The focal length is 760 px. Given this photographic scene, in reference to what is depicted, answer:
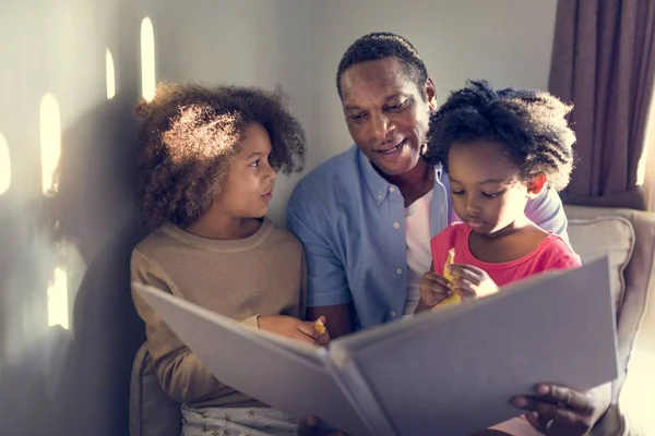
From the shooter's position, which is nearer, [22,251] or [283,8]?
[22,251]

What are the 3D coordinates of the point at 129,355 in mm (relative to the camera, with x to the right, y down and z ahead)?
(-421, 294, 1611)

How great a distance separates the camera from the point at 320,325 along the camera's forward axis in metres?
1.43

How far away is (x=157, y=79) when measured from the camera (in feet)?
5.33

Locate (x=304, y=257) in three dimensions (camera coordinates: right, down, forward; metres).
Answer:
(-0.05, 0.09, 1.69)

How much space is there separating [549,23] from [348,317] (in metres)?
1.06

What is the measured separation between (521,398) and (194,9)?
1129 millimetres

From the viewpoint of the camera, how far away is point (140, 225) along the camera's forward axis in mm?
1637

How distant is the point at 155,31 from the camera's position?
159cm

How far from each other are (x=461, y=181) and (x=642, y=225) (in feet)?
2.65

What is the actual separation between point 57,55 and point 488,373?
2.87 ft

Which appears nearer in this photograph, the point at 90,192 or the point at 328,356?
the point at 328,356

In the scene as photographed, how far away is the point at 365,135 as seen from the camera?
5.37ft

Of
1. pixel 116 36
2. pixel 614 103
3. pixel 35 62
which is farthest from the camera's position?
pixel 614 103

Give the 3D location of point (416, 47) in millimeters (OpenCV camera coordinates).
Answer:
(266, -512, 2270)

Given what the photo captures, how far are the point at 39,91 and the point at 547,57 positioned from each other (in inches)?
58.5

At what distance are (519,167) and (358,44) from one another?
1.74 feet

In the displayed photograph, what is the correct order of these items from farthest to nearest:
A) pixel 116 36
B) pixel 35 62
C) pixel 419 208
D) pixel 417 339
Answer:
pixel 419 208 > pixel 116 36 > pixel 35 62 > pixel 417 339

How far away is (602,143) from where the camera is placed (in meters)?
2.14

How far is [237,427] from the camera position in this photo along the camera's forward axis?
1438 millimetres

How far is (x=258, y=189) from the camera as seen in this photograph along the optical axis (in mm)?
1527

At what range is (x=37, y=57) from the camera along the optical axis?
1.23 meters

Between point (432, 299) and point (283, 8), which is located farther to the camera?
point (283, 8)
